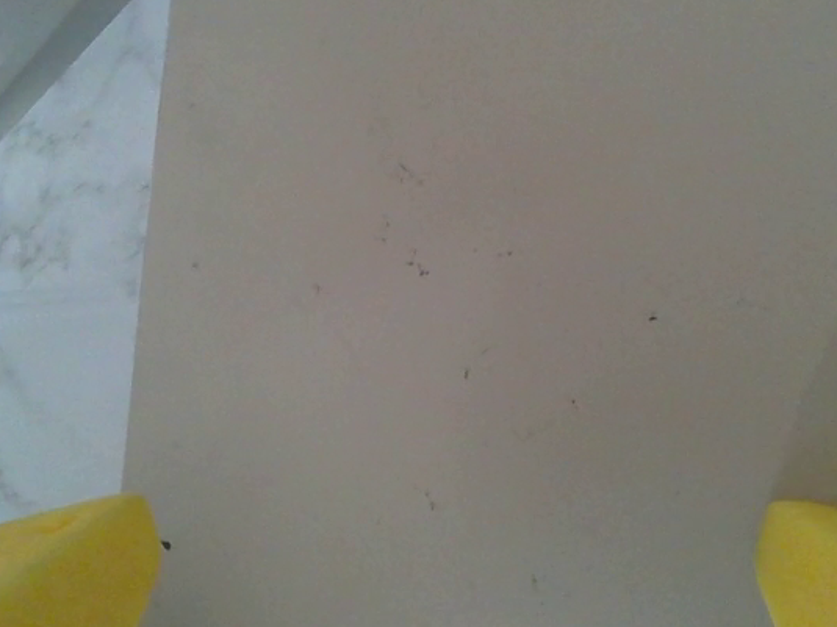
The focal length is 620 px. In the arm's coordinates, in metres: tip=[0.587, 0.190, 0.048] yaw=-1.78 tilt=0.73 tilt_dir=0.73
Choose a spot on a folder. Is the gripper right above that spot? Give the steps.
Folder: at (471, 302)
Going straight down, the gripper lands at: (535, 485)
Gap right in the image ≈ -0.012 m
Gap up in the image ≈ 0.034 m
Image right, in the arm's axes = (cos(yaw), sin(yaw)) = (cos(-1.78), sin(-1.78)) = (-0.208, -0.978)
Image up, in the arm's axes = (-sin(yaw), cos(yaw)) = (0.978, -0.208)
Move = gap right · image right + gap up · image up = -0.012 · (-0.208, -0.978) + 0.034 · (0.978, -0.208) = (0.036, 0.005) m
Goal = tip + move = (0.587, 0.190) + (0.036, 0.005) = (0.623, 0.195) m
Length of the move = √(0.036² + 0.005²) = 0.036 m
Lined up (within 0.02 m)? 0.036 ≥ 0.02, so no
